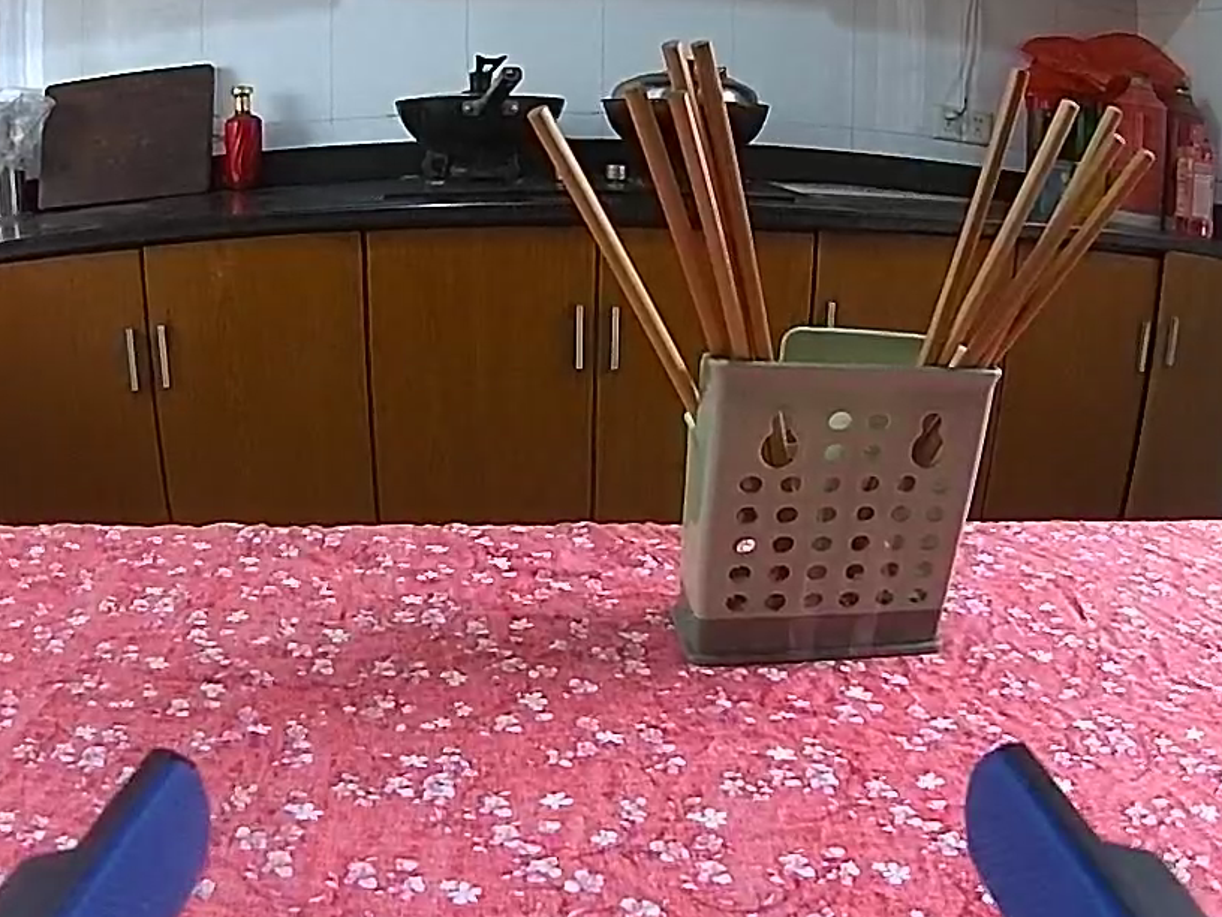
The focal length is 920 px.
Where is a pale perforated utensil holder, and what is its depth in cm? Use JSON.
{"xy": [831, 483], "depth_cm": 38.7}
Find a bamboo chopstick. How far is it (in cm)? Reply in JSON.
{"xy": [665, 165], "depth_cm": 30.6}
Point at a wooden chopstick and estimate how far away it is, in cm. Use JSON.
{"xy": [682, 382], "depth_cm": 37.6}
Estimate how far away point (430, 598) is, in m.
0.464
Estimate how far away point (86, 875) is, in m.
0.080
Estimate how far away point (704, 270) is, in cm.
33.5
